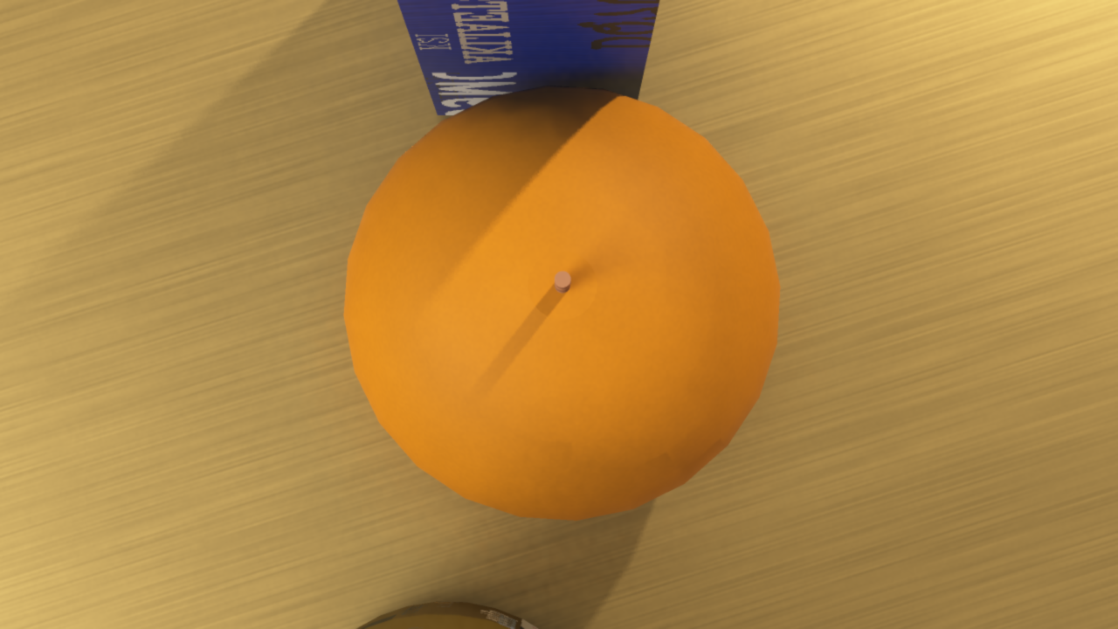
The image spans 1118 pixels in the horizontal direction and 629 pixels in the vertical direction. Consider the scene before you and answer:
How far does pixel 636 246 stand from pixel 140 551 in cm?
12.6

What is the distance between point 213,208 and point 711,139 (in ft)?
0.32

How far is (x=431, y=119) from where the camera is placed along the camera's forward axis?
1.237ft

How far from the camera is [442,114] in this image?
375 millimetres

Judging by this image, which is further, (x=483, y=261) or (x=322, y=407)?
(x=322, y=407)

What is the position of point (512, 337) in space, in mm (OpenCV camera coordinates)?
(-7, 4, 305)

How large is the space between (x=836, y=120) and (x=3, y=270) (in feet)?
0.54

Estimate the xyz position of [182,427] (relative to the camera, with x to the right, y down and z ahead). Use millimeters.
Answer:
(-73, 22, 373)

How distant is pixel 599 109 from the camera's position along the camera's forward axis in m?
0.32

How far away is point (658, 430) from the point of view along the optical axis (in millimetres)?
312

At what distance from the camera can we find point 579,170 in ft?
1.01

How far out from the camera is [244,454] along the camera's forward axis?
1.221 feet

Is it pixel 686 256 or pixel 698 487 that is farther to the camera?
pixel 698 487

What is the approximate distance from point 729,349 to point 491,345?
1.57 inches

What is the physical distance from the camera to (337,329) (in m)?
0.37

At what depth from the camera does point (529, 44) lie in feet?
1.03

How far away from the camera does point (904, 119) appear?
37.7 cm

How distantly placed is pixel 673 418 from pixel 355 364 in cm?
5.7

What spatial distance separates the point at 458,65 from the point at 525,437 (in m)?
0.07

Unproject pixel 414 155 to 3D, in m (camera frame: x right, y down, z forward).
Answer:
(-0.024, -0.027, 0.325)
